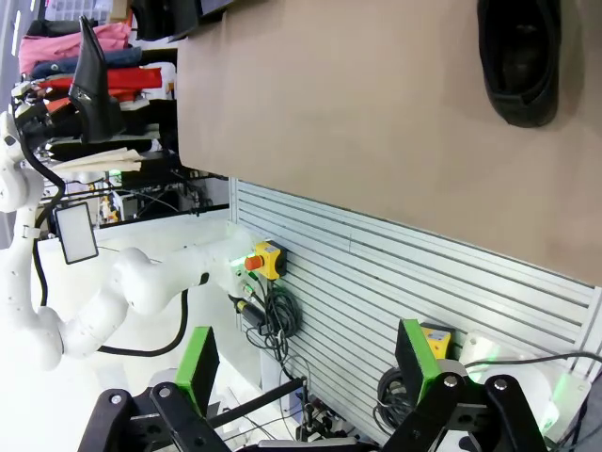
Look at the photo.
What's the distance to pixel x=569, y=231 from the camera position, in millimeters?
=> Close to 264 mm.
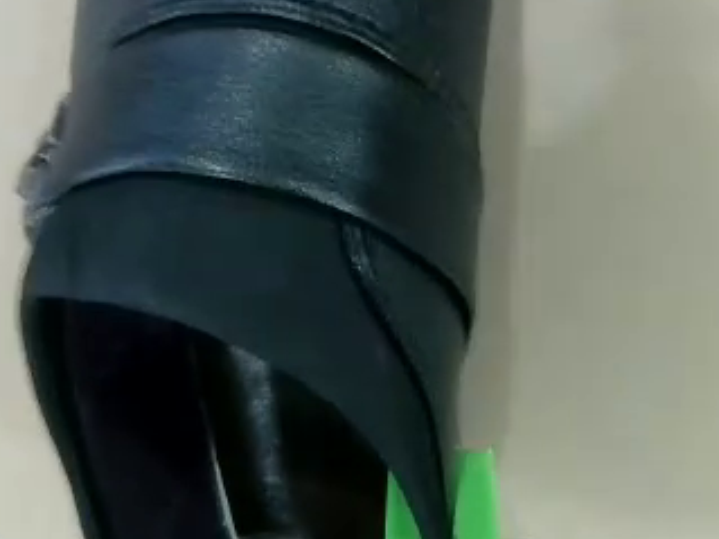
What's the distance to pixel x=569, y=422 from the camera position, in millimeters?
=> Close to 203 mm.
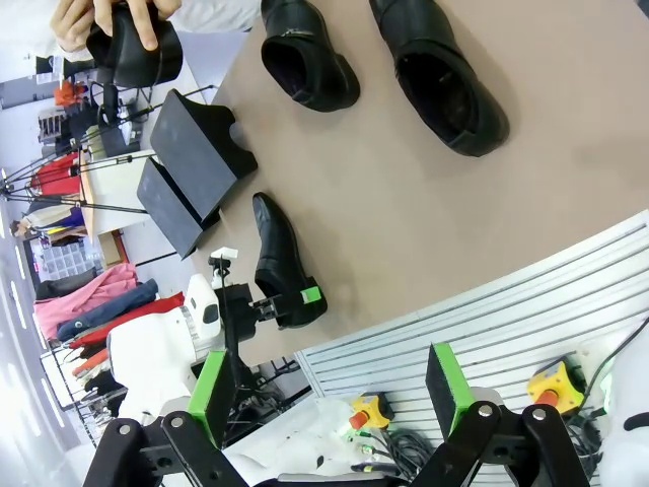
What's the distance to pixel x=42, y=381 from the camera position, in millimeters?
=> Close to 4010 mm.
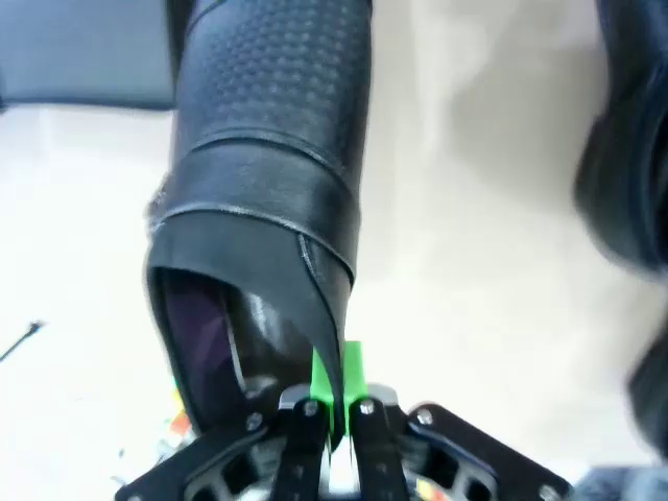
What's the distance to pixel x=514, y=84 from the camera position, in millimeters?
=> Close to 194 mm.
